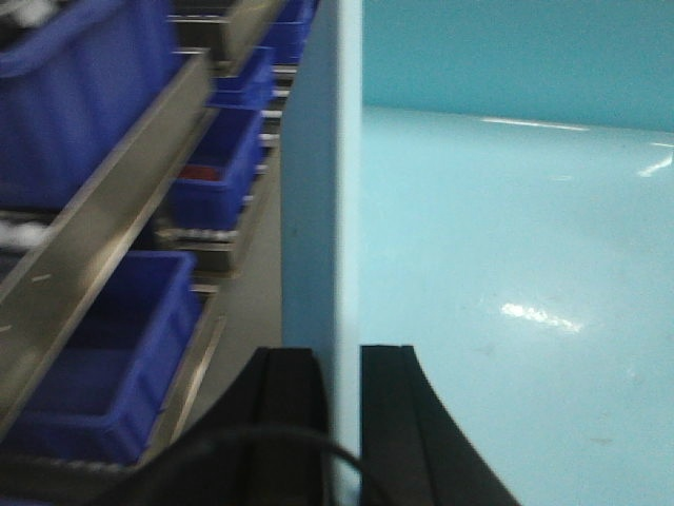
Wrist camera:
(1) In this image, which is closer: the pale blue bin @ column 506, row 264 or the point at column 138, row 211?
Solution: pale blue bin @ column 506, row 264
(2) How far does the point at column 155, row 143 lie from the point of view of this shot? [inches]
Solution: 26.1
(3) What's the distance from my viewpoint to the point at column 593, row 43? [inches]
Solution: 8.9
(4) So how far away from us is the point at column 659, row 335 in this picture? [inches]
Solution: 8.7
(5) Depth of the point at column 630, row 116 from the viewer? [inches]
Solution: 9.6
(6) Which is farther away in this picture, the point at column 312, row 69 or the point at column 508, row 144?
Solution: point at column 508, row 144
